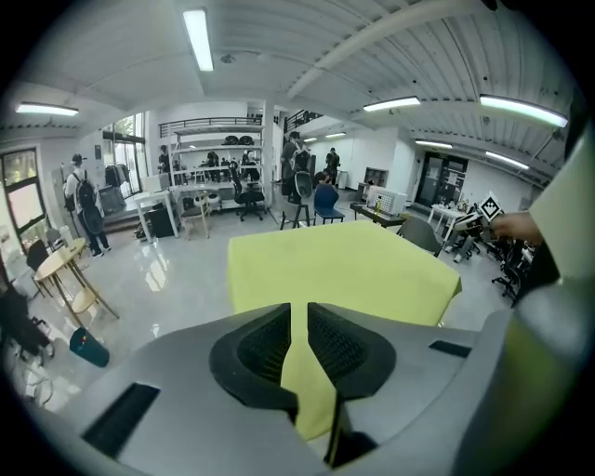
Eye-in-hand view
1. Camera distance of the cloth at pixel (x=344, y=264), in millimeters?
513
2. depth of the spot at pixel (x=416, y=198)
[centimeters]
611.6
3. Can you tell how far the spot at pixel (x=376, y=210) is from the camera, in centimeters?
173.6
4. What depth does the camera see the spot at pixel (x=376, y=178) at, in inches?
202.3
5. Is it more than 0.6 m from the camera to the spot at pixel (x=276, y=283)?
No
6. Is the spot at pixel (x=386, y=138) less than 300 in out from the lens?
Yes
